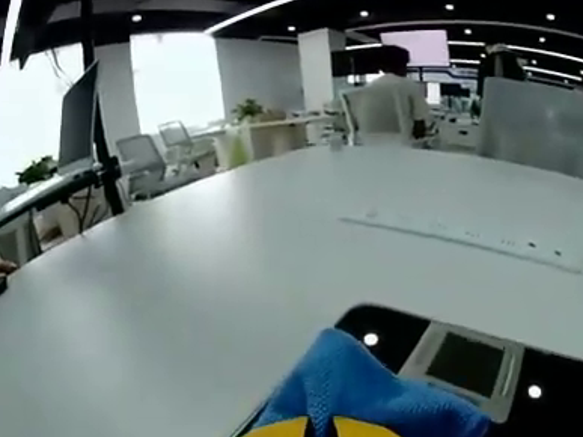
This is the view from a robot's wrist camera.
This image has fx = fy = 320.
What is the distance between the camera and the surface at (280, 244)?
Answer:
13.2 inches
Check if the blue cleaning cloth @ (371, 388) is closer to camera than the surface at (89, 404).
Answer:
yes
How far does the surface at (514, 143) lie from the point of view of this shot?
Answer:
30.2 inches
